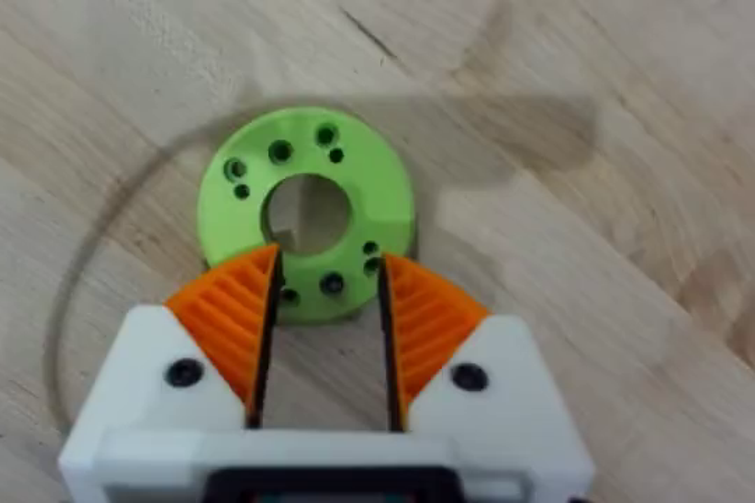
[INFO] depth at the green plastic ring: 19.8 cm
